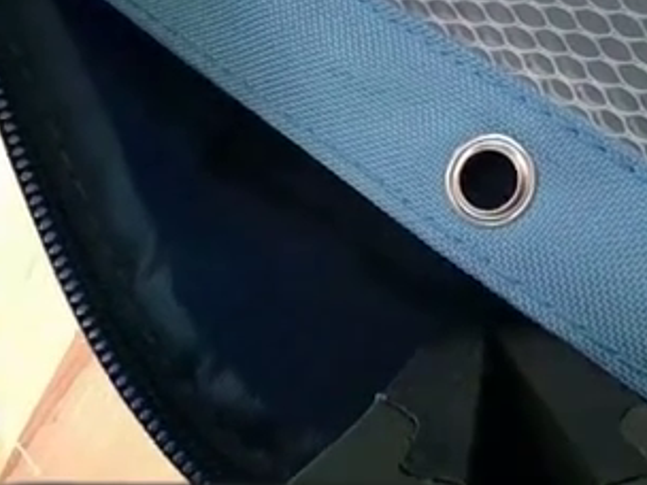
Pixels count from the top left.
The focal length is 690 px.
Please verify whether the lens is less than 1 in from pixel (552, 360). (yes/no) no
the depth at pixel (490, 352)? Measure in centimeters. 8.8 cm
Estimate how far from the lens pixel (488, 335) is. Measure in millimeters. 91 mm
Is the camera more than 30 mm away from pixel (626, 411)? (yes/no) yes
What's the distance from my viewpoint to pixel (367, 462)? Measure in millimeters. 60 mm
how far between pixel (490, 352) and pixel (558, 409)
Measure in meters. 0.019 m
